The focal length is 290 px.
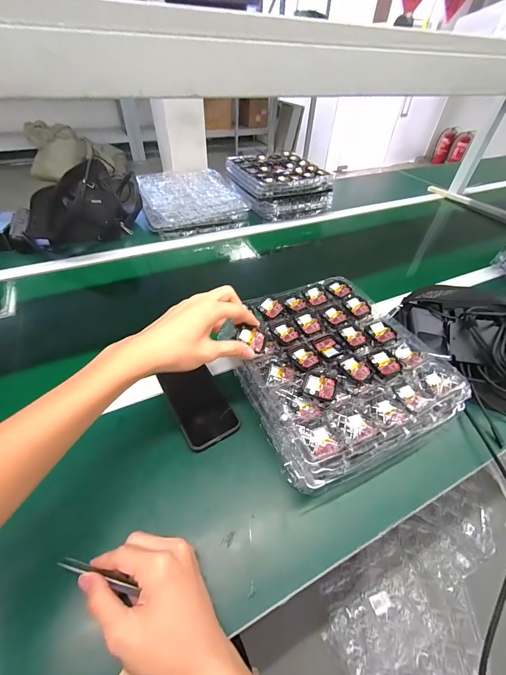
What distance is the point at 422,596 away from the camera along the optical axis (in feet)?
2.656

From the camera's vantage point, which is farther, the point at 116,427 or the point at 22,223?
the point at 22,223

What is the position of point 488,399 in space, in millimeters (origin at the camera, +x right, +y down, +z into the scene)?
(382, 101, 469)

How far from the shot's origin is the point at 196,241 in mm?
840

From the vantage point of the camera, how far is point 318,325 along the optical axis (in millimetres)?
469

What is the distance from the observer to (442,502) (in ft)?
3.345

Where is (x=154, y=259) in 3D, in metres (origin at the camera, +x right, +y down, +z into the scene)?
(-0.286, -0.227, 0.843)

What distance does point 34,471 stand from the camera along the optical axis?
0.770 feet

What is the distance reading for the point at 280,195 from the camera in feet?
2.845

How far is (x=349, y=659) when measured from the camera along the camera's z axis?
2.415 feet

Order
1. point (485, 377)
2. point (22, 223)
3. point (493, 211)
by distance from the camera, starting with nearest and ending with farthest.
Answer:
point (485, 377) → point (22, 223) → point (493, 211)

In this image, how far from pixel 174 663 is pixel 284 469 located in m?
0.206

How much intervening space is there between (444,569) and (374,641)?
0.288 meters

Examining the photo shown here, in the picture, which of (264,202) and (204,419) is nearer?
(204,419)

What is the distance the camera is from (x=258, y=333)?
0.400 meters

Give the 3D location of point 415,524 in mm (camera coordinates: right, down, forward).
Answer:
(537, 619, 958)

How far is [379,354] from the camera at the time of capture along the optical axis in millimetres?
424

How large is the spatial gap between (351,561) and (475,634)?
327mm

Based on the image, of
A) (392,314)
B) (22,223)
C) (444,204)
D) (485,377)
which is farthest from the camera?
(444,204)

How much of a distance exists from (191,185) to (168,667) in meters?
1.044

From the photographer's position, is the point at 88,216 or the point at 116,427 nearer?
the point at 116,427

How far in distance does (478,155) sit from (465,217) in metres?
0.214

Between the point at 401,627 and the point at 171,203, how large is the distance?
1.320m
